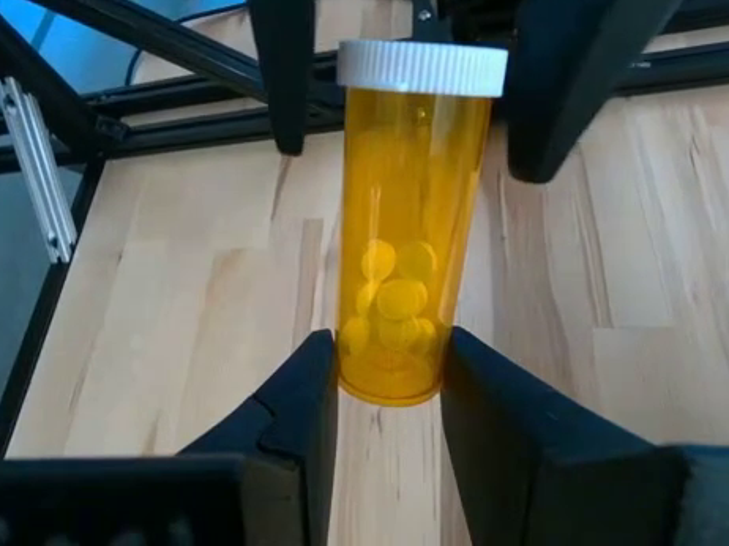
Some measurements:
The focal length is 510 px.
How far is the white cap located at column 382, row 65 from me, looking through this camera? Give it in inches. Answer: ~3.1 in
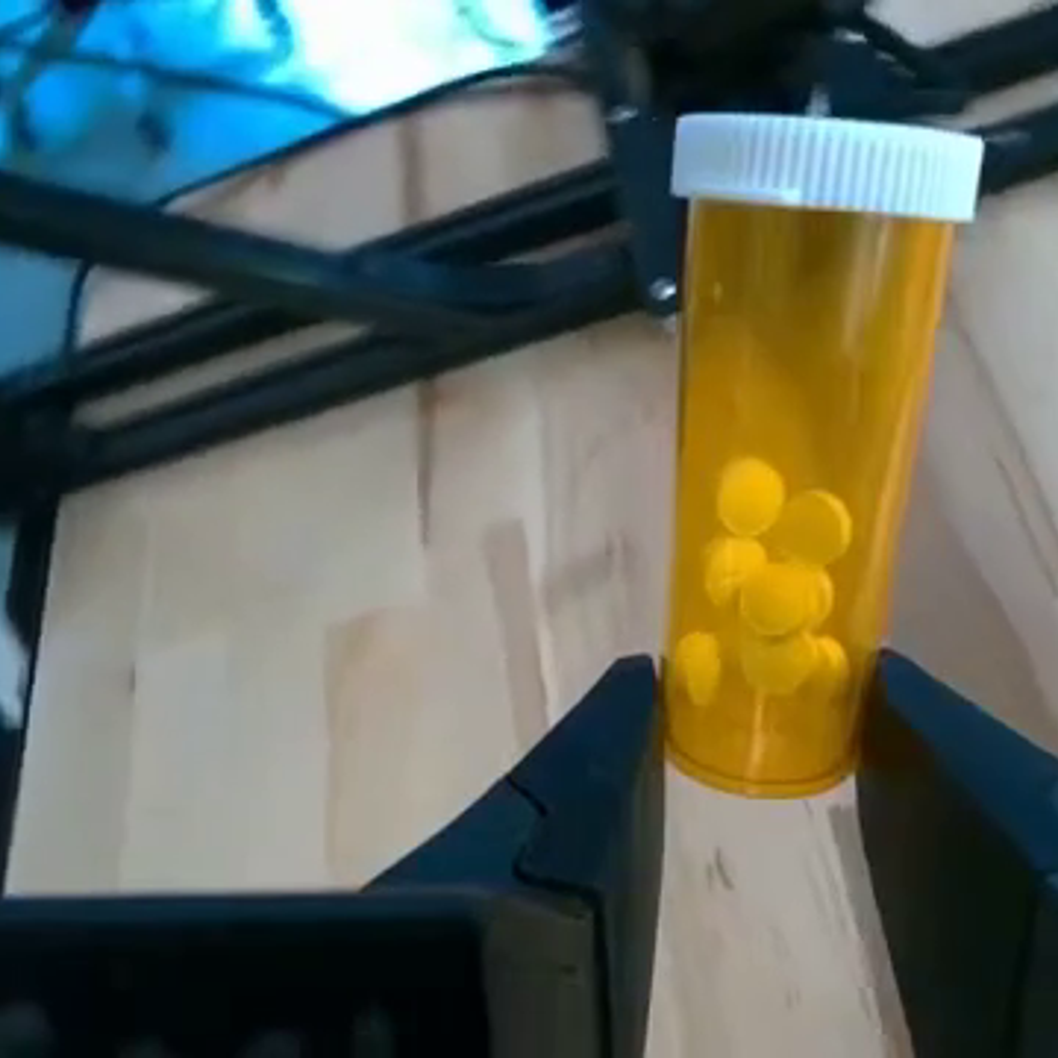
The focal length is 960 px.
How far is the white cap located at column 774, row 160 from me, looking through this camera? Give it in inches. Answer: ~3.1 in
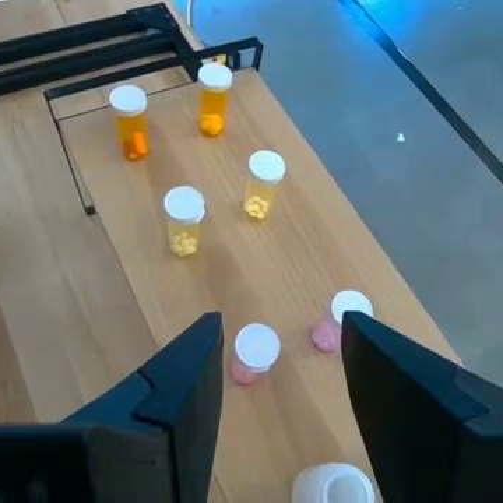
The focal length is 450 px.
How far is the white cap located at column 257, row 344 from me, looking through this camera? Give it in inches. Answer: ~10.2 in
